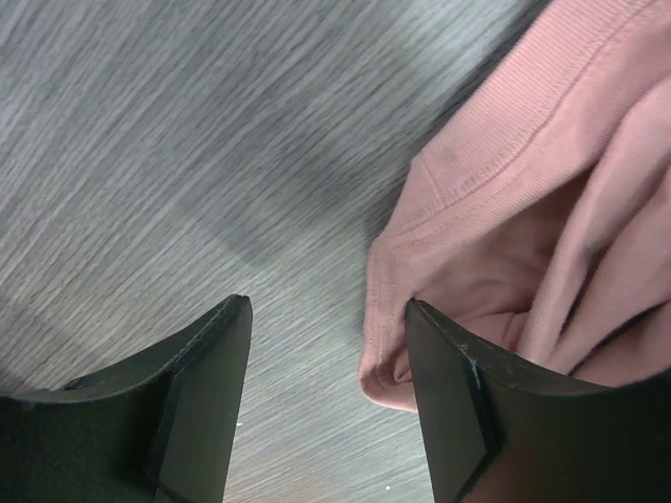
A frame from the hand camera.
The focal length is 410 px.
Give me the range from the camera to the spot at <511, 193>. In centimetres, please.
approx. 12 centimetres
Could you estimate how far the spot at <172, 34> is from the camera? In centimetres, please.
approx. 12 centimetres
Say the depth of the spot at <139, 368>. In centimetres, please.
approx. 8 centimetres
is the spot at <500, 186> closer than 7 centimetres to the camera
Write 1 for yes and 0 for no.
0
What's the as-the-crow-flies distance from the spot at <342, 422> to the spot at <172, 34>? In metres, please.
approx. 0.19 metres
